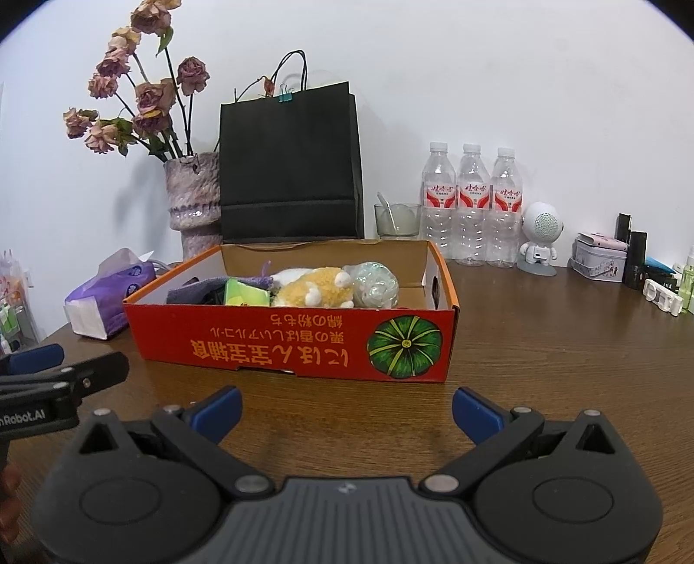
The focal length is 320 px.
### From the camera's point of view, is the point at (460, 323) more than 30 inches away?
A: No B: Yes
A

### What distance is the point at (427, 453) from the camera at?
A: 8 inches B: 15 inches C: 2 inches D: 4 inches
A

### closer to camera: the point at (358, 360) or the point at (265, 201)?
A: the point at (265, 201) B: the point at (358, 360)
B

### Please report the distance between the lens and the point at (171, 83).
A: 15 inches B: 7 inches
A

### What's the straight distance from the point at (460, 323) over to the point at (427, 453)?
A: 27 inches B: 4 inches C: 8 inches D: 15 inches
C

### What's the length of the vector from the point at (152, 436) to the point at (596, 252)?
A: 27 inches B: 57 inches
A

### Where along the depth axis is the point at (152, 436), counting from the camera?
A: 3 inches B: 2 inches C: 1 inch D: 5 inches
A

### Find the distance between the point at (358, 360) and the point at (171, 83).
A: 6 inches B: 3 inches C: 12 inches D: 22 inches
D

